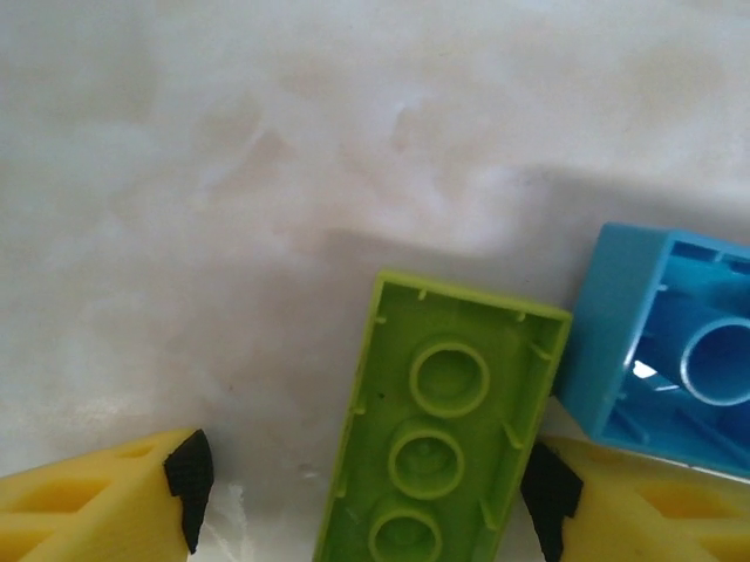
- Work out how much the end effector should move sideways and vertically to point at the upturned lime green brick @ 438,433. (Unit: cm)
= 1.1 to the right; 1.5 up
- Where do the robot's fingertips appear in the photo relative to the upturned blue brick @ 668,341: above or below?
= below
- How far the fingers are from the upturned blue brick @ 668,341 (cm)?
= 5.7
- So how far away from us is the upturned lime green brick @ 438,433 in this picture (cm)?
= 7.8
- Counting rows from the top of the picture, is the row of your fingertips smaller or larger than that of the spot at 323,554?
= smaller
